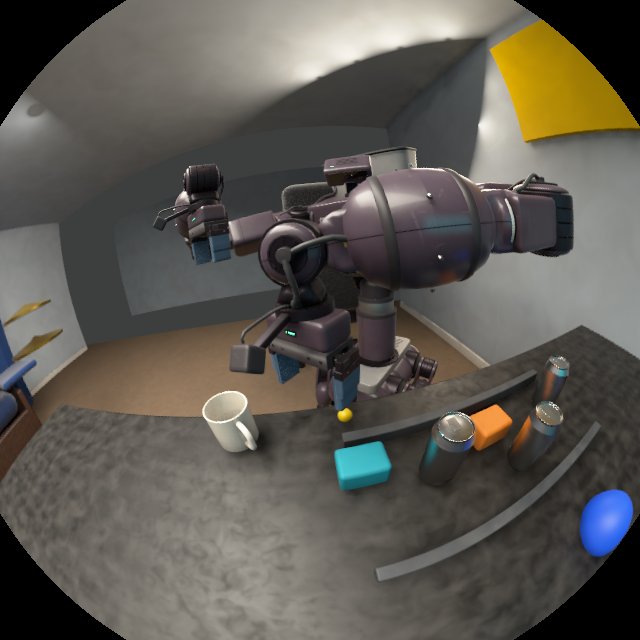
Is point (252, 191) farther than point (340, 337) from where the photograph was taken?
Yes

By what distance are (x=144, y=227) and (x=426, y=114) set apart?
20.338 ft

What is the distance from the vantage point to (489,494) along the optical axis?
0.204 m

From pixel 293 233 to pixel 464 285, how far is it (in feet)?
6.683

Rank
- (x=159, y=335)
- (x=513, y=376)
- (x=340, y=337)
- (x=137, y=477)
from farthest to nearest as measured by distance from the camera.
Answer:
(x=159, y=335)
(x=513, y=376)
(x=137, y=477)
(x=340, y=337)

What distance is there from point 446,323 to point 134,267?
22.537 feet

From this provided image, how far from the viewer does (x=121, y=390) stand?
169.4 centimetres

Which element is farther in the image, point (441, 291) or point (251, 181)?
point (251, 181)

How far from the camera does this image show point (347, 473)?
26.8cm

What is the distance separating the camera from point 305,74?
1.127m

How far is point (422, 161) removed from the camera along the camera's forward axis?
1834 millimetres

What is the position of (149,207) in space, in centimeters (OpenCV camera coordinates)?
(-427.9, -282.3, 401.6)

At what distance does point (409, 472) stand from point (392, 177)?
40.6 cm

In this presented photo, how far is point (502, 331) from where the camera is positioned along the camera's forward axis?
51.69 inches

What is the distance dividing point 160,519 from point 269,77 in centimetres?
262.0

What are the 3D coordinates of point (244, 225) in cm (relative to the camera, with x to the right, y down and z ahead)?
(-25.6, -32.1, 69.0)

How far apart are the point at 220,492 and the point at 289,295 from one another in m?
0.350

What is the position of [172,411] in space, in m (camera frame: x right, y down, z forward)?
(-1.210, 0.750, 1.468)

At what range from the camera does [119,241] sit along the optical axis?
4.144 metres

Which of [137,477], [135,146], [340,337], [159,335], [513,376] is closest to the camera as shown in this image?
[340,337]

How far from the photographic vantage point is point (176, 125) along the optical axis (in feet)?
4.715

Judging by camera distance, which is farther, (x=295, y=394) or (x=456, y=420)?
(x=295, y=394)

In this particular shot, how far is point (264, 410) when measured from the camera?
149.6 cm
